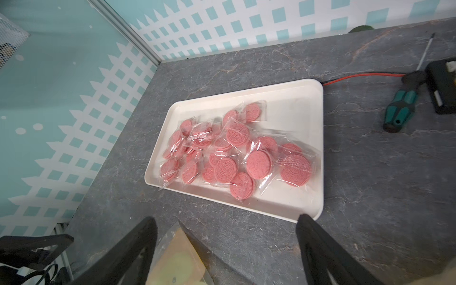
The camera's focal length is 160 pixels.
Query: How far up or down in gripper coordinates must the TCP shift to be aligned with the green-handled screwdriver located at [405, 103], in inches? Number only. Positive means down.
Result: -1.3
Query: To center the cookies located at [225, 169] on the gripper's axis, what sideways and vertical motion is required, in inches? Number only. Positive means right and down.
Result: 0.1, 3.7
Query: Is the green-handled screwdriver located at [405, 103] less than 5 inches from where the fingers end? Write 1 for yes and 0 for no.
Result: 0
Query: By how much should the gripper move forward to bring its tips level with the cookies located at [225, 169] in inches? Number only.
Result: 7.0
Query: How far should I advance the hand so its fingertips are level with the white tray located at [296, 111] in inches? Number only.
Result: 8.9
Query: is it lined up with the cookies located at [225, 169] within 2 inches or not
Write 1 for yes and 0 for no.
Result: 0
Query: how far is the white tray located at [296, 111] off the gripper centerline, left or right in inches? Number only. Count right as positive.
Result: 5.2
